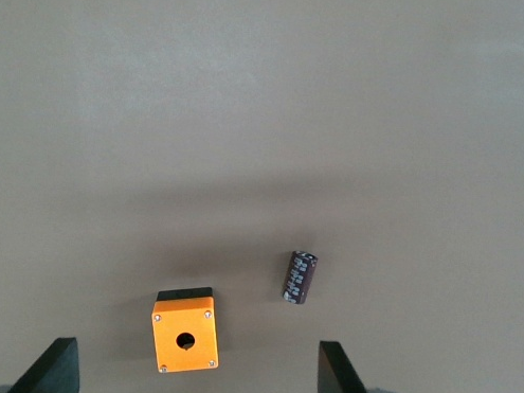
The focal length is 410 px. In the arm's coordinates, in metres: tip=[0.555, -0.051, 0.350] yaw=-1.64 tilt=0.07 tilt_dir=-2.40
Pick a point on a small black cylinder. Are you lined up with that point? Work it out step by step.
Small black cylinder: pixel (303, 263)
Spot straight below the gripper: (204, 204)
Gap right in the picture ~ 0.121 m
Gap up in the picture ~ -0.074 m
Picture right, in the arm's axes = (cos(yaw), sin(yaw)) = (cos(-1.64), sin(-1.64)) = (-0.069, -0.998)
Picture up, in the arm's axes = (-sin(yaw), cos(yaw)) = (0.998, -0.069)
Move = gap right * picture right + gap up * picture up = 0.121 * (-0.069, -0.998) + (-0.074) * (0.998, -0.069) = (-0.082, -0.116) m
Target = tip + move = (0.555, -0.051) + (-0.082, -0.116) = (0.473, -0.167) m
Distance to move = sqrt((-0.082)**2 + (-0.116)**2) = 0.142 m
Lined up (within 0.02 m)? 0.142 >= 0.02, so no
